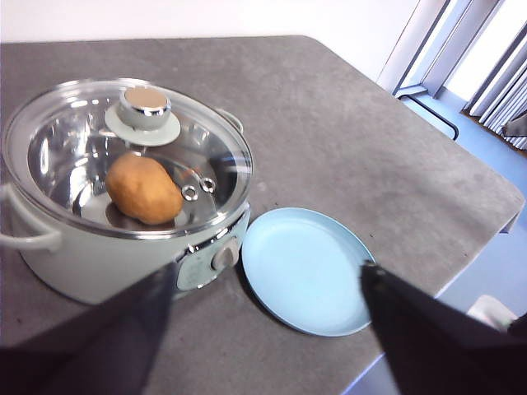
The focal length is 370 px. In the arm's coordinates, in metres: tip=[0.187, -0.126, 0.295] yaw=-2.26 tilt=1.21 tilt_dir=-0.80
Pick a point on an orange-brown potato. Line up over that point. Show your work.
Orange-brown potato: pixel (144, 189)
Going straight down, the gripper lands: below the image
Error right in the image ≈ -0.085 m
Error up in the image ≈ 0.216 m
Image right, in the arm's axes = (cos(yaw), sin(yaw)) = (cos(-2.26), sin(-2.26)) = (-0.636, -0.772)
Image up, in the arm's axes = (-sin(yaw), cos(yaw)) = (0.772, -0.636)
Move = error right × image right + error up × image up = -0.085 × (-0.636, -0.772) + 0.216 × (0.772, -0.636) = (0.221, -0.072) m
New position = tip + move = (0.187, -0.126) + (0.221, -0.072) = (0.408, -0.198) m
Length of the move = √(0.221² + (-0.072)²) = 0.232 m
Lined up already (within 0.02 m)? 0.232 ≥ 0.02, so no
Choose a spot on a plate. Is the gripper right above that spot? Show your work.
Plate: pixel (317, 239)
Going straight down, the gripper lands: below the image
Error right in the image ≈ 0.153 m
Error up in the image ≈ 0.289 m
Image right, in the arm's axes = (cos(yaw), sin(yaw)) = (cos(-2.26), sin(-2.26)) = (-0.636, -0.772)
Image up, in the arm's axes = (-sin(yaw), cos(yaw)) = (0.772, -0.636)
Move = error right × image right + error up × image up = 0.153 × (-0.636, -0.772) + 0.289 × (0.772, -0.636) = (0.126, -0.302) m
New position = tip + move = (0.187, -0.126) + (0.126, -0.302) = (0.313, -0.428) m
Length of the move = √(0.126² + (-0.302)²) = 0.327 m
Lined up (within 0.02 m)? 0.327 ≥ 0.02, so no
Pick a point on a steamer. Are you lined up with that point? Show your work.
Steamer: pixel (83, 263)
Going straight down, the gripper lands: below the image
Error right in the image ≈ -0.114 m
Error up in the image ≈ 0.127 m
Image right, in the arm's axes = (cos(yaw), sin(yaw)) = (cos(-2.26), sin(-2.26)) = (-0.636, -0.772)
Image up, in the arm's axes = (-sin(yaw), cos(yaw)) = (0.772, -0.636)
Move = error right × image right + error up × image up = -0.114 × (-0.636, -0.772) + 0.127 × (0.772, -0.636) = (0.171, 0.007) m
New position = tip + move = (0.187, -0.126) + (0.171, 0.007) = (0.358, -0.119) m
Length of the move = √(0.171² + 0.007²) = 0.171 m
Lined up (within 0.02 m)? 0.171 ≥ 0.02, so no
